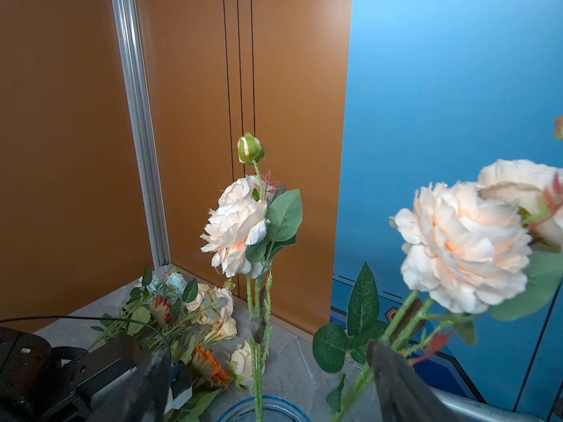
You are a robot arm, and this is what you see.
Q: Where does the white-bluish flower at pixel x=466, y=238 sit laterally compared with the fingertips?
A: I'd say 106 mm to the right.
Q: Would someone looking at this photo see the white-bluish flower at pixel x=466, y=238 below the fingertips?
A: No.
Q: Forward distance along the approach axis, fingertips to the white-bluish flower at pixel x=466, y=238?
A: Something like 64 mm.
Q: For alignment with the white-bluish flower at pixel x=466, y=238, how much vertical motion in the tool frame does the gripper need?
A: Go 7 mm up.
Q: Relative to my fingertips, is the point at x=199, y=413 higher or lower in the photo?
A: The point at x=199, y=413 is lower in the photo.
